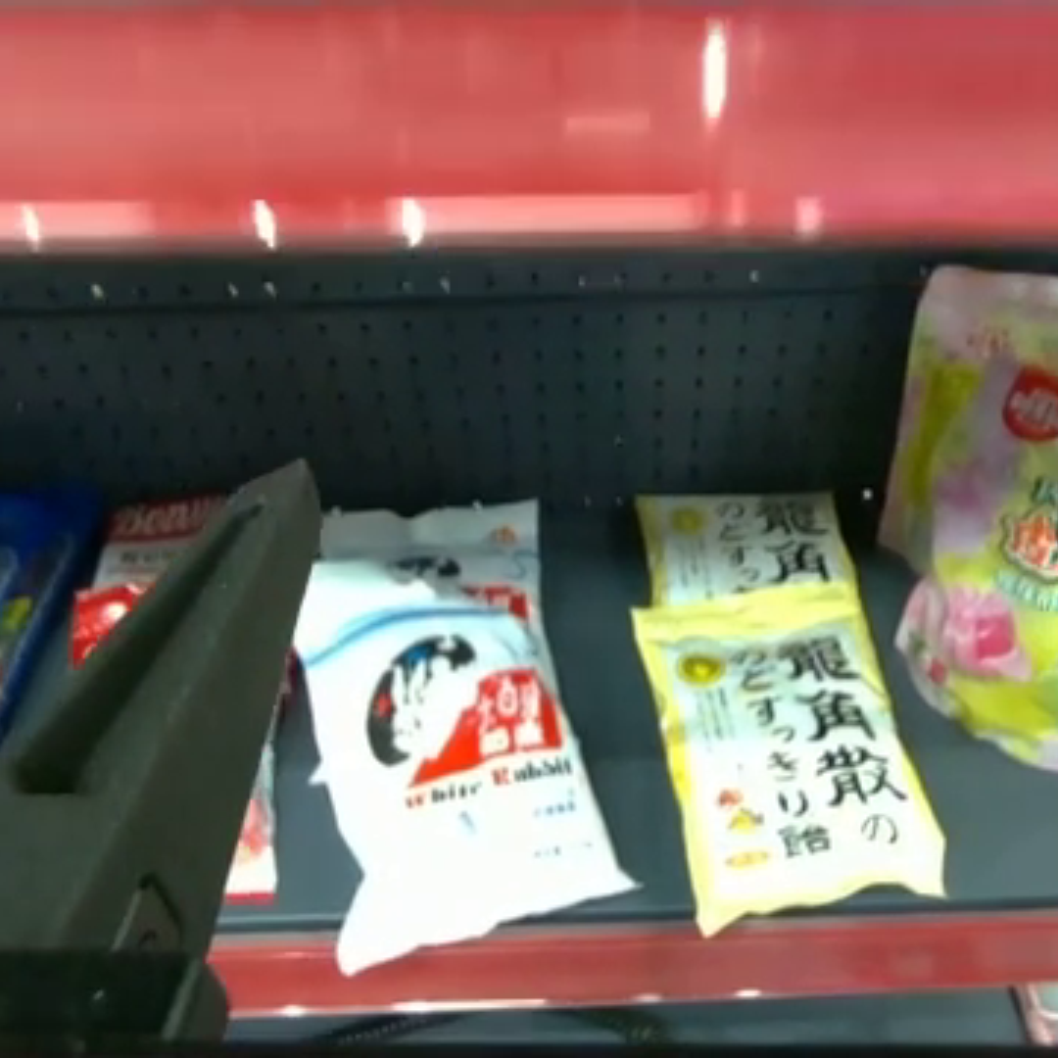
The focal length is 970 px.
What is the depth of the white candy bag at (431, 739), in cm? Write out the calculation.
Actual size ≈ 19.3 cm
Endpoints: (379, 563), (487, 929)
Size in the image = √((487 − 379)² + (929 − 563)²) = 382 px
Depth = focal length × actual size ÷ size in the image = 970 × 19.3 ÷ 382 = 49.0 cm
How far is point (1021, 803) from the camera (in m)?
0.508
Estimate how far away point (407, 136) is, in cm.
16.7
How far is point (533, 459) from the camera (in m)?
0.619
